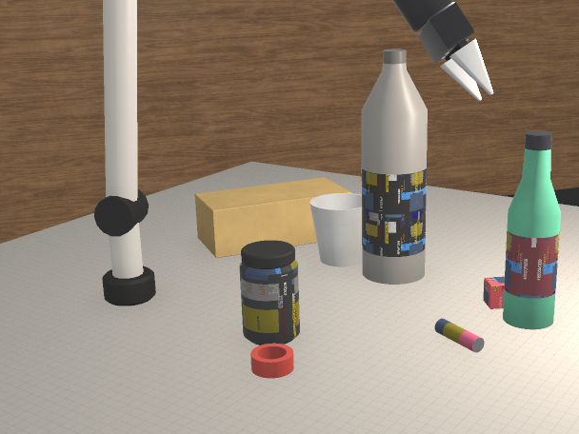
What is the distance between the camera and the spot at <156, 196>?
5.4ft
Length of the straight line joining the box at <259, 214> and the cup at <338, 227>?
0.5ft
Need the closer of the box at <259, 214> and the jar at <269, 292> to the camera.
the jar
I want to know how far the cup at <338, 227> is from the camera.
3.9ft
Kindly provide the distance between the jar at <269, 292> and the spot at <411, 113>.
1.0ft
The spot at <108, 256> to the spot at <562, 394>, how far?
2.4ft
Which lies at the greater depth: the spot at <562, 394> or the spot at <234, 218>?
the spot at <234, 218>
